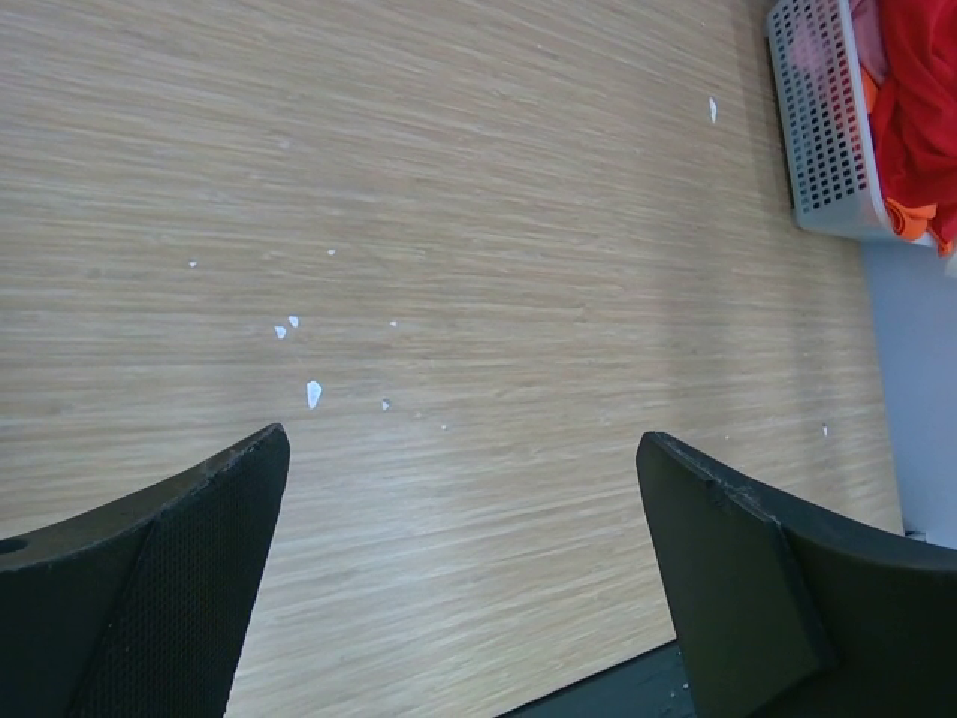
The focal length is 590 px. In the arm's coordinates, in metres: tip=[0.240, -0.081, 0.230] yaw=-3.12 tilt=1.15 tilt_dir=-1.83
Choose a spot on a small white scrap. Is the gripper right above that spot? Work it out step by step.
Small white scrap: pixel (314, 389)
Where the gripper would land: (263, 458)
Error right in the picture ≈ 0.027 m
Error up in the picture ≈ 0.041 m
Picture right, in the arm's axes = (cos(yaw), sin(yaw)) = (cos(-3.12), sin(-3.12)) = (-1.000, -0.022)
Picture up, in the arm's axes = (-sin(yaw), cos(yaw)) = (0.022, -1.000)
Move = error right × picture right + error up × picture up = 0.027 × (-1.000, -0.022) + 0.041 × (0.022, -1.000) = (-0.026, -0.042) m
Target = tip + move = (0.240, -0.081) + (-0.026, -0.042) = (0.214, -0.123) m
Length of the move = √((-0.026)² + (-0.042)²) = 0.049 m
Lined up (within 0.02 m)? 0.049 ≥ 0.02, so no
